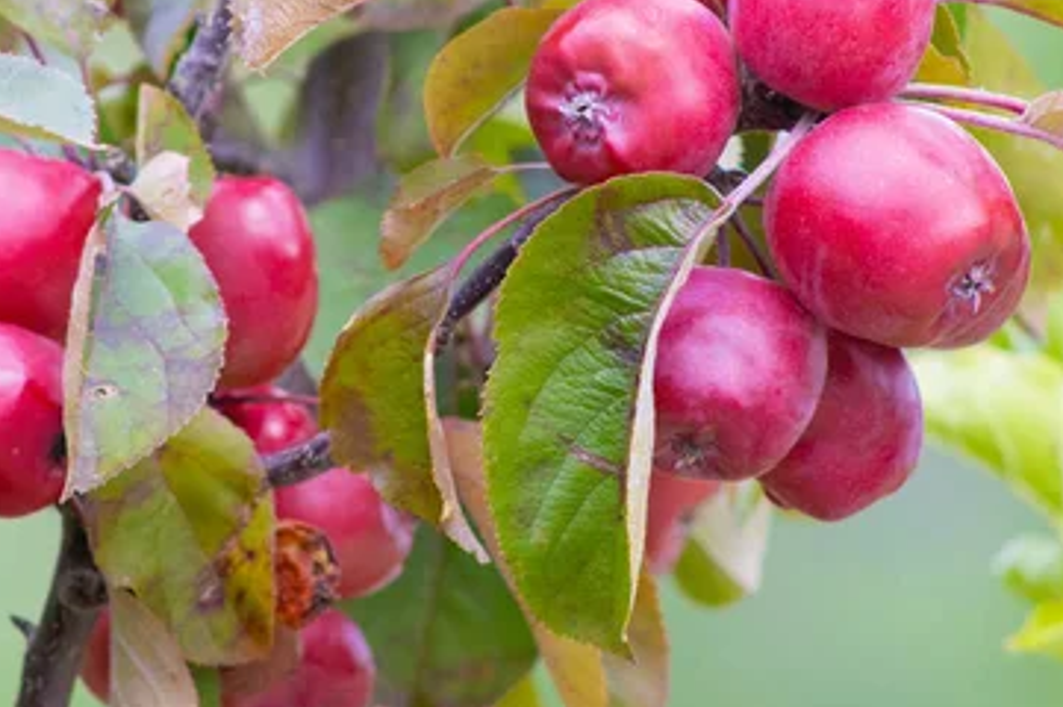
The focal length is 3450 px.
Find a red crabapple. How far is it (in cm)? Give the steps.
Position in the image: (899, 228)
Opposite edges: (787, 160), (1020, 301)
Size in pixels = sqrt((1020 - 787)**2 + (301 - 160)**2) = 272 px
Actual size ~ 3.3 cm
Depth = focal length * actual size / size in pixels = 3450 * 3.3 / 272 = 41.9 cm
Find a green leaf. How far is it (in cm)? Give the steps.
Position in the image: (584, 399)
Opposite edges: (555, 628), (613, 181)
Size in pixels = sqrt((613 - 555)**2 + (628 - 181)**2) = 451 px
Actual size ~ 5.6 cm
Depth = focal length * actual size / size in pixels = 3450 * 5.6 / 451 = 42.8 cm
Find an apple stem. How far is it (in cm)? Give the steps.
Position in the image: (967, 95)
Opposite edges: (905, 86), (1026, 104)
Size in pixels = sqrt((1026 - 905)**2 + (104 - 86)**2) = 122 px
Actual size ~ 1.6 cm
Depth = focal length * actual size / size in pixels = 3450 * 1.6 / 122 = 45.2 cm
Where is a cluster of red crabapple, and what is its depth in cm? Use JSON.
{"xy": [825, 201], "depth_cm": 42.3}
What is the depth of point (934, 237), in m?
0.419
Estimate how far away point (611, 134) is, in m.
0.434
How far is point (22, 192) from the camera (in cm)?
47.3
